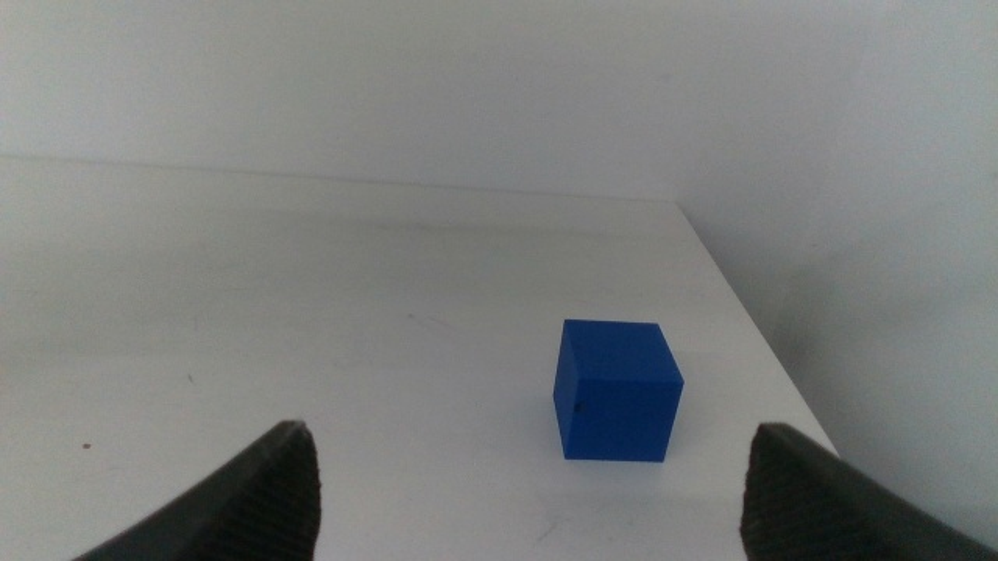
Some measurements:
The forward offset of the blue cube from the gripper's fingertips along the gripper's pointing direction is nineteen centimetres.
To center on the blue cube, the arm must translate right.
